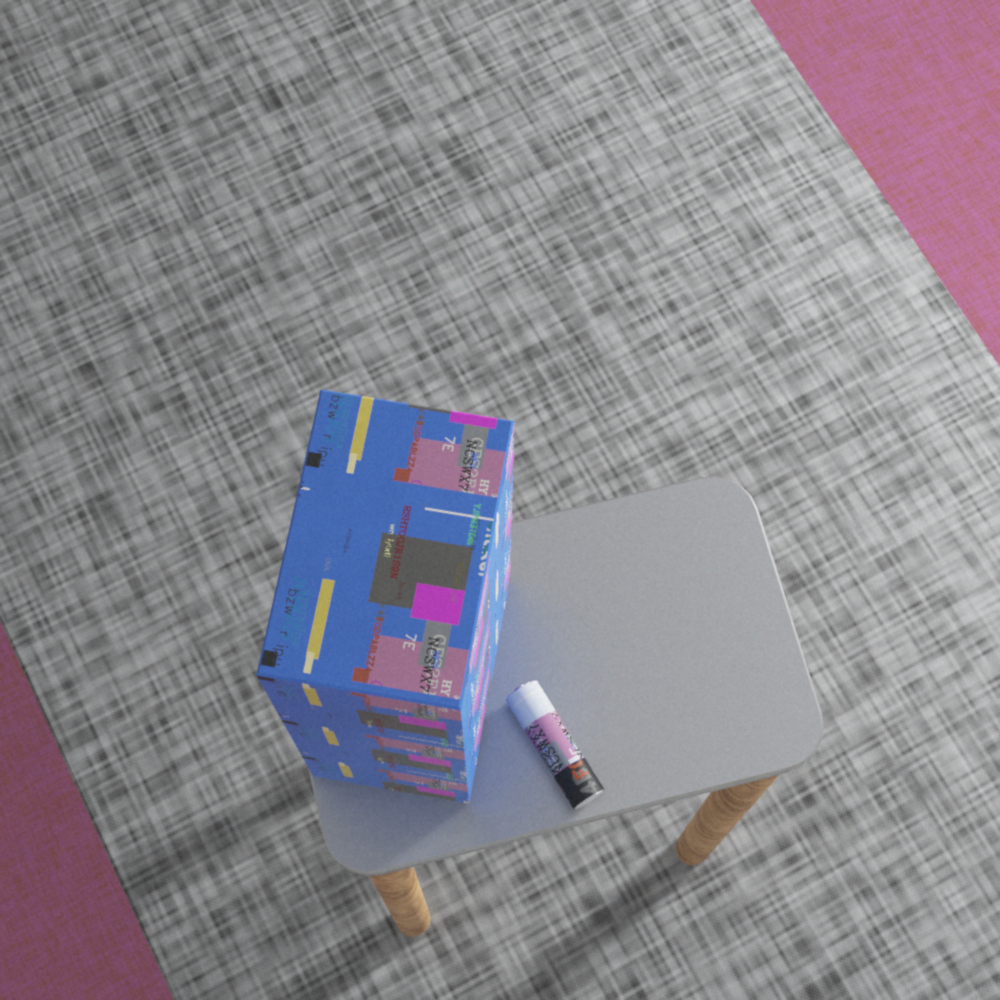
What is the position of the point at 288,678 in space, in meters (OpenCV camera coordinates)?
(-0.062, 0.053, 0.515)

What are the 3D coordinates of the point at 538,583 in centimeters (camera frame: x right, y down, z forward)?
(1.5, 3.4, 70.3)

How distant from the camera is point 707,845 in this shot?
2.951ft

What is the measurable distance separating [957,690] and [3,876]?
1.075 m

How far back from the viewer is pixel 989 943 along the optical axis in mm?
961

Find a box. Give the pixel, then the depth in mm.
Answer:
(392, 594), 523 mm

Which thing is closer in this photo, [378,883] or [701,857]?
[378,883]

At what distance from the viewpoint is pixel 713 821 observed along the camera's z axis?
836 mm

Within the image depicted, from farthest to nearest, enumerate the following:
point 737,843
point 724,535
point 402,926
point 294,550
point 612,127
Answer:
1. point 612,127
2. point 737,843
3. point 402,926
4. point 724,535
5. point 294,550

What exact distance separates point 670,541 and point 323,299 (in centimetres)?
44.1

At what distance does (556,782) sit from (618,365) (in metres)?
0.442

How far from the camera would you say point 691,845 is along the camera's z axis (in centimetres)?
92.1

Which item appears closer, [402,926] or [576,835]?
[402,926]

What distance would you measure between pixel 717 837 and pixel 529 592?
235mm

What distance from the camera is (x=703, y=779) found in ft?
2.223

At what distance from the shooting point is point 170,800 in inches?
38.78

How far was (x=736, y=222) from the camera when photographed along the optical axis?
43.48 inches

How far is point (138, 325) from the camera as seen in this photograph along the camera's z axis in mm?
1080
